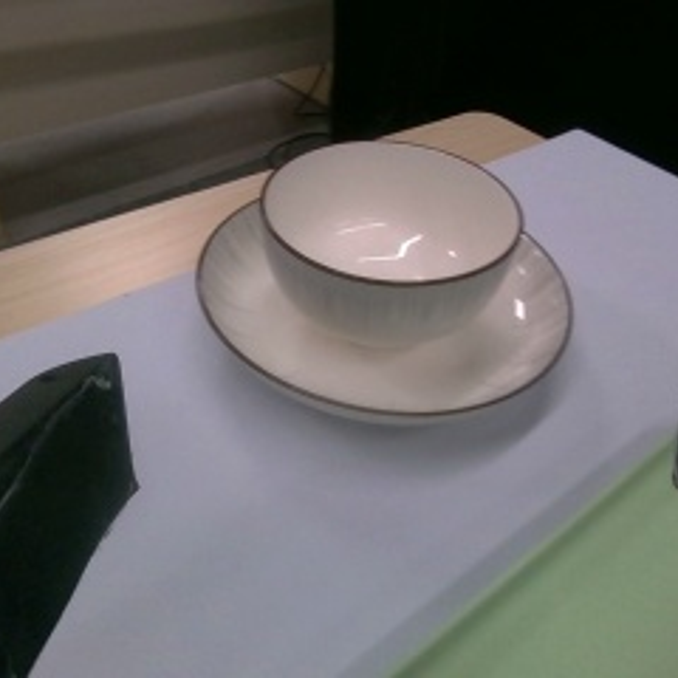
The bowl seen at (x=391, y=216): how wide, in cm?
10.6 cm
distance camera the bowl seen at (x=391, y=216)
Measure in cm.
31.8 cm
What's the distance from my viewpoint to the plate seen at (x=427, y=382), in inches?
11.1 in
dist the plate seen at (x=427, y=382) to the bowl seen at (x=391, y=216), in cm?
9.2 cm
